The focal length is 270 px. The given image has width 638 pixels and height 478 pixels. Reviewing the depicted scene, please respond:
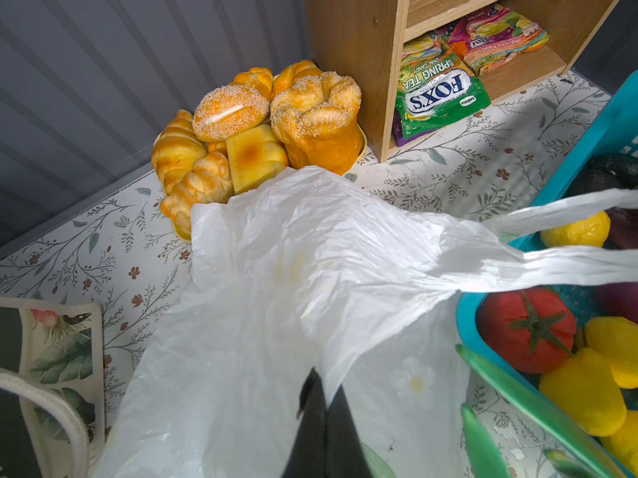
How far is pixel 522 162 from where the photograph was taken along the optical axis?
36.4 centimetres

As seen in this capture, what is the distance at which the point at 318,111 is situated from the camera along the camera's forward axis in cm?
31.4

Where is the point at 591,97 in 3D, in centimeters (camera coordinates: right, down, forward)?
(40.2, -19.4, 38.4)

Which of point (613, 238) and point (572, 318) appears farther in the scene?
point (613, 238)

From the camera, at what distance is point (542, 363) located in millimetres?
229

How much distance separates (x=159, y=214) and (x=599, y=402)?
1.760 ft

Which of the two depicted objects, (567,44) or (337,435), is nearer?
(337,435)

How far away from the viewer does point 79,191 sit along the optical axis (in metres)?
0.462

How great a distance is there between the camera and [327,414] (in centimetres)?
7.4

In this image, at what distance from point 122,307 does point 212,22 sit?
0.392 m

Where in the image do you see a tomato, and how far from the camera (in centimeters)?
(530, 327), 23.3 centimeters

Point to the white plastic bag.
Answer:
[294, 269]

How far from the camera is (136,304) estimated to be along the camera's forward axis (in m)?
0.367

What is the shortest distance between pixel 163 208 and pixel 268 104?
20.2 centimetres

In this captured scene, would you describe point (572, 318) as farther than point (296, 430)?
Yes

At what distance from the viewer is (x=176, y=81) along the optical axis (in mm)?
416

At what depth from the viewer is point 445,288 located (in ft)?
0.420

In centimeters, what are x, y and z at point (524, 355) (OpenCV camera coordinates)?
(18.2, 9.6, 23.2)

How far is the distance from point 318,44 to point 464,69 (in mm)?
226
